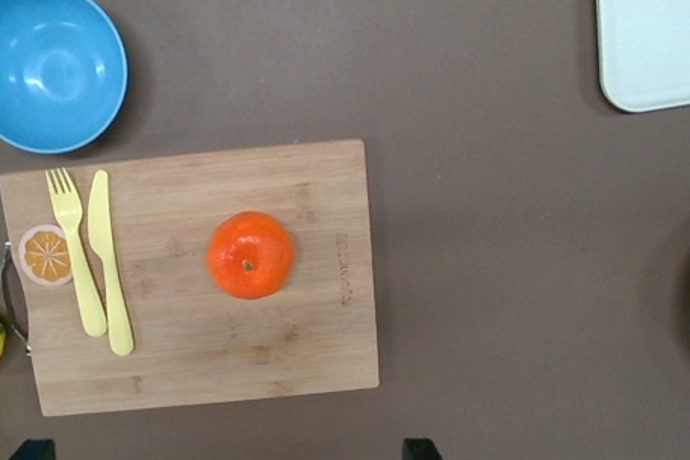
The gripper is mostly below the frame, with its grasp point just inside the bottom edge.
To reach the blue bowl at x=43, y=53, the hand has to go left.
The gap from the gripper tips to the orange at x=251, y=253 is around 318 millimeters.
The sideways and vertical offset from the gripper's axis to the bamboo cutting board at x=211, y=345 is 44 millimeters left and 81 millimeters down.
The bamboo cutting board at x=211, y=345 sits 395 millimeters from the gripper's fingertips.
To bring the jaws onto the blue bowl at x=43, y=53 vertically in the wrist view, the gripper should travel 185 millimeters up.
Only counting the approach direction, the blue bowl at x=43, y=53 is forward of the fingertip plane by 360 millimeters.
